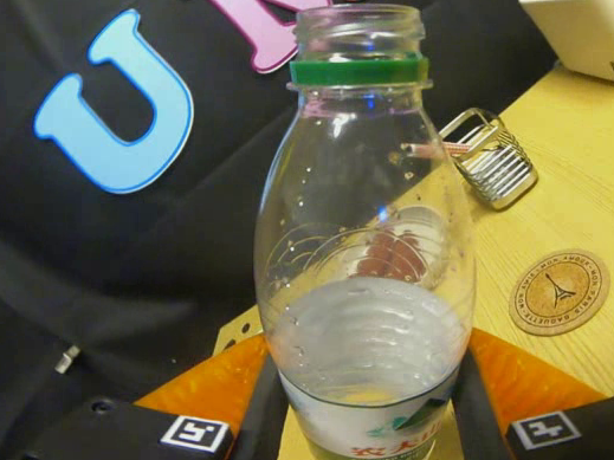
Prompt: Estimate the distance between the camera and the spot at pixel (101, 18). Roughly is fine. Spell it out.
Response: fifty-five centimetres

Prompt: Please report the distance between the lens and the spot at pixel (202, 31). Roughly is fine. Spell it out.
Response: fifty-seven centimetres

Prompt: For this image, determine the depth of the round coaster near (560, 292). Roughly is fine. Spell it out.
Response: twenty-seven centimetres

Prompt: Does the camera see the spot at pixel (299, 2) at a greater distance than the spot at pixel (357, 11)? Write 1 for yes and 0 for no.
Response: 1

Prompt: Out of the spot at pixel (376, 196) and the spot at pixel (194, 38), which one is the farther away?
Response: the spot at pixel (194, 38)

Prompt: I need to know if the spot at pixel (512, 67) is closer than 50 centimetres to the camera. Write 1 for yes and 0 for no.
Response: 0

